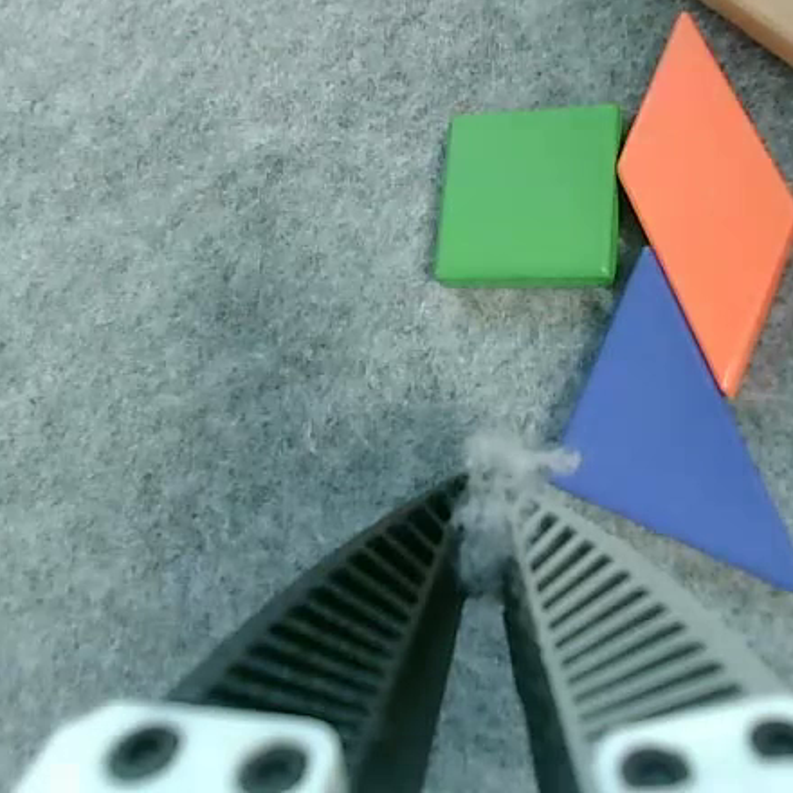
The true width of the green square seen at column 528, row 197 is 3.8 centimetres.
